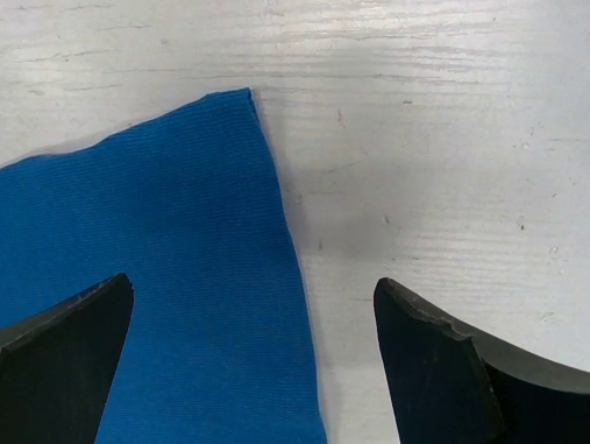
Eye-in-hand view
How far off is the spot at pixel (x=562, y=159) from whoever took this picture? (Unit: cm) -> 17.9 centimeters.
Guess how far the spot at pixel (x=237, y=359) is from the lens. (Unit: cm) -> 22.1 centimeters.
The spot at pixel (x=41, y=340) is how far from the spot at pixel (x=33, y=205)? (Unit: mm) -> 144 millimeters.
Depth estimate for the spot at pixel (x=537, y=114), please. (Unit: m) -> 0.176 meters.
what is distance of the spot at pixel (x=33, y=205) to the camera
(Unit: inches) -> 8.2 inches.
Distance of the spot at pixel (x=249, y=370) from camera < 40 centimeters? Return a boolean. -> True
